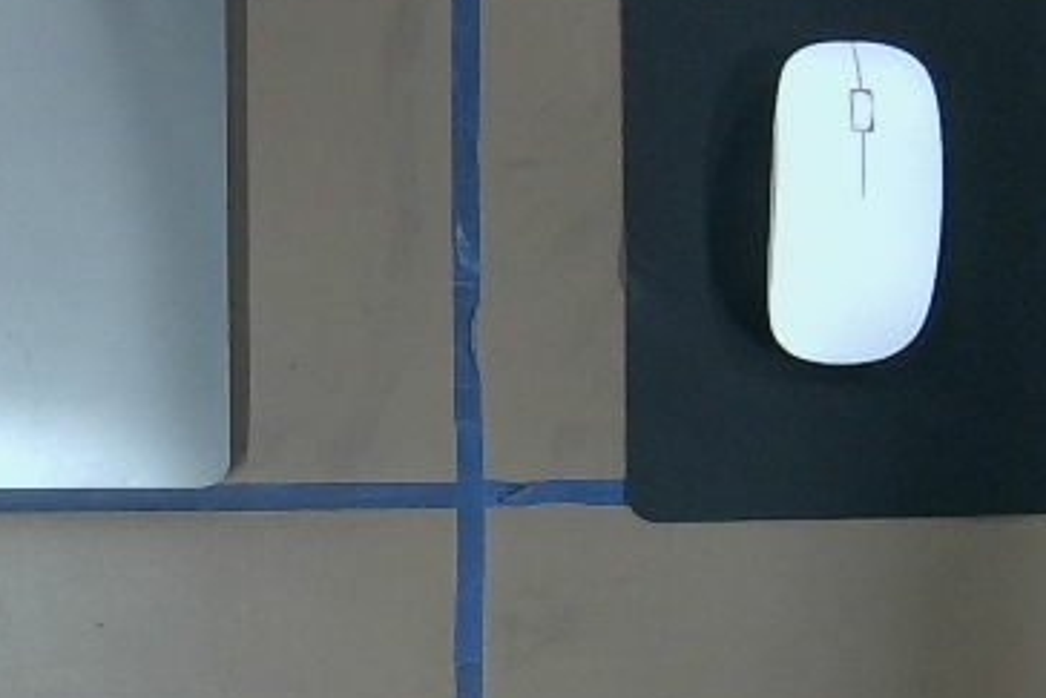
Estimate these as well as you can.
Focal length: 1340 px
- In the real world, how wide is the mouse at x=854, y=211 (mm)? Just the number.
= 58
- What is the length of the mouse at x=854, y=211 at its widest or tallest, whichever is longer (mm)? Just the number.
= 112
